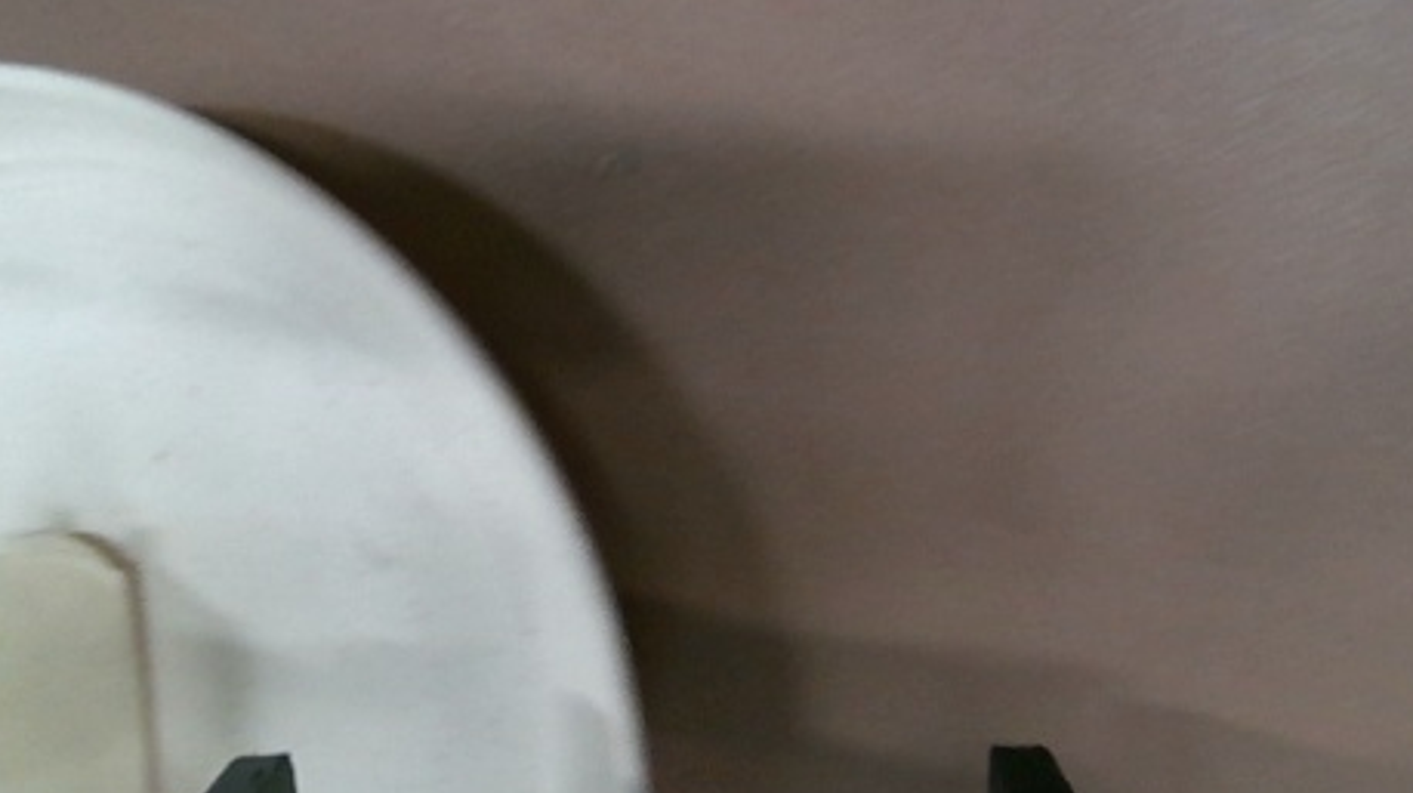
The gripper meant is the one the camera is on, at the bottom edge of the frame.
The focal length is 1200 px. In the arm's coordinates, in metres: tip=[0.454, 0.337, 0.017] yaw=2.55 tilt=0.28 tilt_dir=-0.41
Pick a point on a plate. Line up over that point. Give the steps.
Plate: at (32, 303)
Going straight down, the gripper lands at: (655, 758)
Gap right in the picture ≈ -0.110 m
Gap up in the picture ≈ 0.062 m
Picture right, in the arm's axes = (cos(yaw), sin(yaw)) = (cos(2.55), sin(2.55)) = (-0.830, 0.558)
Picture up, in the arm's axes = (-sin(yaw), cos(yaw)) = (-0.558, -0.830)
Move = gap right * picture right + gap up * picture up = -0.110 * (-0.830, 0.558) + 0.062 * (-0.558, -0.830) = (0.057, -0.113) m
New position = tip + move = (0.454, 0.337) + (0.057, -0.113) = (0.511, 0.224) m
Distance to move = sqrt(0.057^2 + (-0.113)^2) = 0.127 m
Lined up already (within 0.02 m)? 0.127 >= 0.02, so no
